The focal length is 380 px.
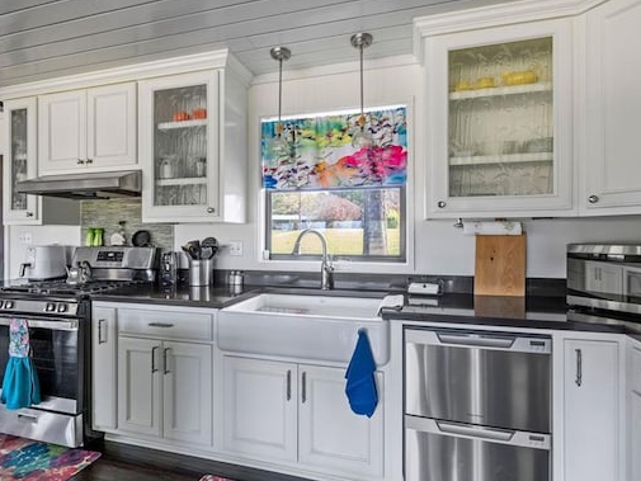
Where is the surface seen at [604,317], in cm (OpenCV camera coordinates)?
(125, 34, 167)

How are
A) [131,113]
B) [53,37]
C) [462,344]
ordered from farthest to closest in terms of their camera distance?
[131,113] → [53,37] → [462,344]

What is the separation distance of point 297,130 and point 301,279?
3.40 ft

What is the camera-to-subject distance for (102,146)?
2.61 metres

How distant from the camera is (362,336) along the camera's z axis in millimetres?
1758

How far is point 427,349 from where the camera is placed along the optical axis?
5.72ft

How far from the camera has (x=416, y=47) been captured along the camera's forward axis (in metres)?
2.15

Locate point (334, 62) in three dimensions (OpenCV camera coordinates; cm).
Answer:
(9, -116, 246)

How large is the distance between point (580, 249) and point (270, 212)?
1871 millimetres

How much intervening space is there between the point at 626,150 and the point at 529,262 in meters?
0.77

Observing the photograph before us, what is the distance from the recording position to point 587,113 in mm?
1731

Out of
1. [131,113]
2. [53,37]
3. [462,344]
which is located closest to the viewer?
[462,344]

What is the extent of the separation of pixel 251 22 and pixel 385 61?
88 cm

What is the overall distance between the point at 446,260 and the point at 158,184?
193cm

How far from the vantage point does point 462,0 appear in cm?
179

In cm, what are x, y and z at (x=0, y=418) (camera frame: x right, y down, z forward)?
(-201, 112, 241)

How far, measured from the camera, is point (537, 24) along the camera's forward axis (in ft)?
5.98

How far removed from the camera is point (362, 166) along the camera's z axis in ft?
8.20

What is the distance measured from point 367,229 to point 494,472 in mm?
1462

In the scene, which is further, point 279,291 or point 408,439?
point 279,291

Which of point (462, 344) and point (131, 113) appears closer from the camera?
point (462, 344)

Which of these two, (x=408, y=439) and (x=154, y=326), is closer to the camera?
(x=408, y=439)

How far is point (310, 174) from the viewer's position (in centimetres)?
260
